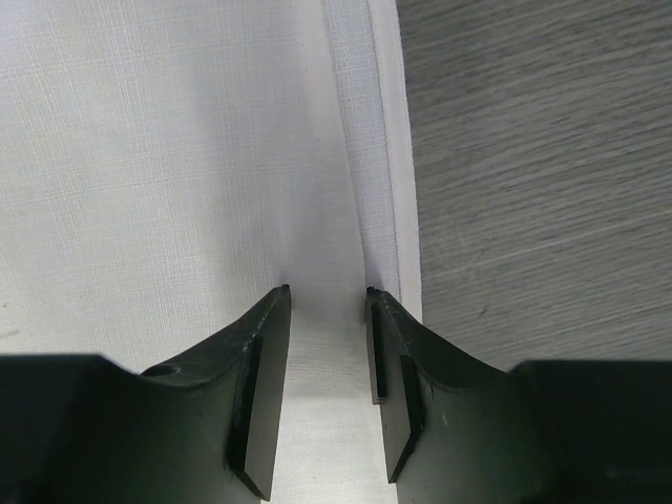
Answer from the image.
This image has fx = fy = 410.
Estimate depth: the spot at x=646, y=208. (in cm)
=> 14.6 centimetres or so.
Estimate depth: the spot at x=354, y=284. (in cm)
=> 15.3 centimetres or so.
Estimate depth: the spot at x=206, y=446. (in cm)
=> 6.0 centimetres or so.
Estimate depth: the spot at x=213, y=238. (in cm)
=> 14.7 centimetres or so.
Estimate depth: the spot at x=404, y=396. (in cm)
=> 7.7 centimetres or so.
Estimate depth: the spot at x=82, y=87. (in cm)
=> 12.8 centimetres or so.
